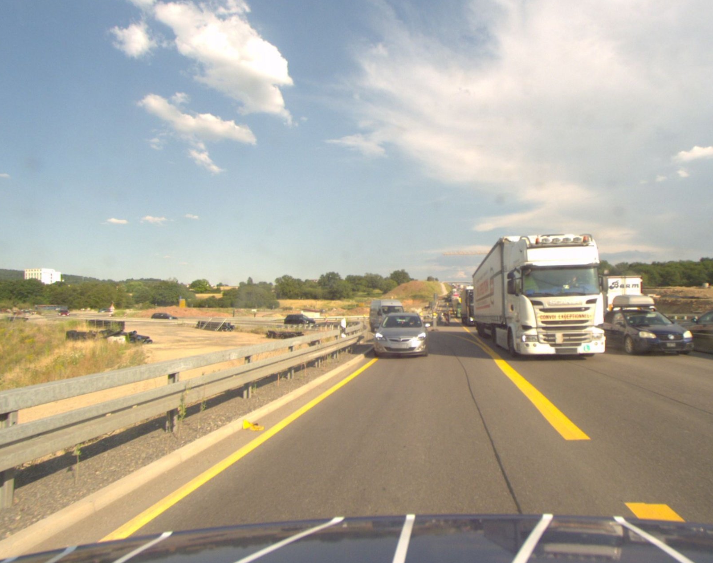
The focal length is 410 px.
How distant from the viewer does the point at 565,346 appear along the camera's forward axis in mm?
10752

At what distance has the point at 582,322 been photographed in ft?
34.9

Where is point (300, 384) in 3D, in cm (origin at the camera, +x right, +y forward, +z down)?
(-116, 913, 229)

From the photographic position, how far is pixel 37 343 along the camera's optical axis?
4281 centimetres

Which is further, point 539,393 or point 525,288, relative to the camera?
point 525,288

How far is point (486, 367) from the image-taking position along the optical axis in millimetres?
10712

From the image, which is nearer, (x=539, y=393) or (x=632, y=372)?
(x=539, y=393)

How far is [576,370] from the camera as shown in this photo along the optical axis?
9.60m

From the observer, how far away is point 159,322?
65.3 metres

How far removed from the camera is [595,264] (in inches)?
430

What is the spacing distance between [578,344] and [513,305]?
7.34 feet

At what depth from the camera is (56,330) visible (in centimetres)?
4939

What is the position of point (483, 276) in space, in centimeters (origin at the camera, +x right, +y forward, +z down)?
(675, 2045, -29)

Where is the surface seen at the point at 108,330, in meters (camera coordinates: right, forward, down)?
(-23.26, 42.40, 4.79)

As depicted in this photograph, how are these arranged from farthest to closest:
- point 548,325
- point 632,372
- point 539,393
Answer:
point 548,325 → point 632,372 → point 539,393

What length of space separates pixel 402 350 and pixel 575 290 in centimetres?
541

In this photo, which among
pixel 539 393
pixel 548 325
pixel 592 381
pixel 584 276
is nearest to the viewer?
pixel 539 393

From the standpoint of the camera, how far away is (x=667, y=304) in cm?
4389

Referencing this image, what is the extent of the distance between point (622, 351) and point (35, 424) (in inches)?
574

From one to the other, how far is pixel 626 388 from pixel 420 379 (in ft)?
14.4

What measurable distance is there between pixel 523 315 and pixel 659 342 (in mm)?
4617

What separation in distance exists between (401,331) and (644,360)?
7.49m
